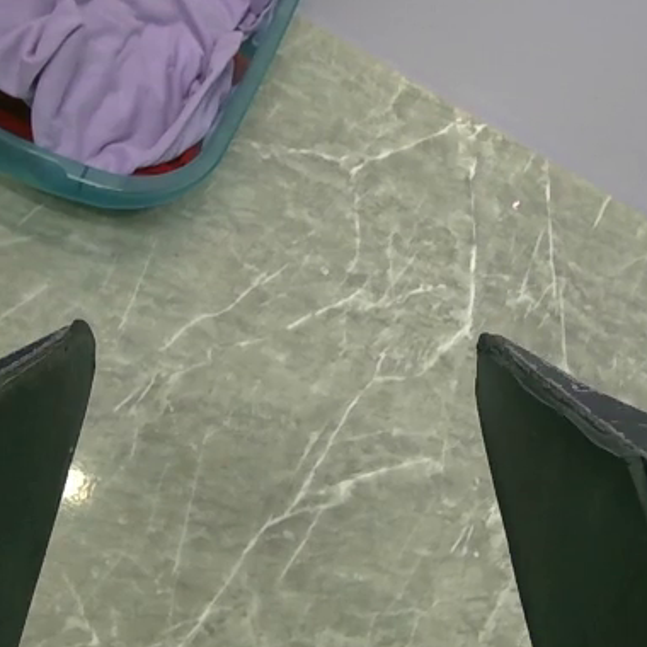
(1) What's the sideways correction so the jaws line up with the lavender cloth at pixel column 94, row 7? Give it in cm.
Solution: 14.8cm to the left
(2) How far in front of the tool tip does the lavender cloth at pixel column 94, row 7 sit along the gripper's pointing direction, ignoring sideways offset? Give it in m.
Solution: 0.348m
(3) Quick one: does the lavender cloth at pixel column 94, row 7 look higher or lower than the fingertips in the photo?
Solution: higher
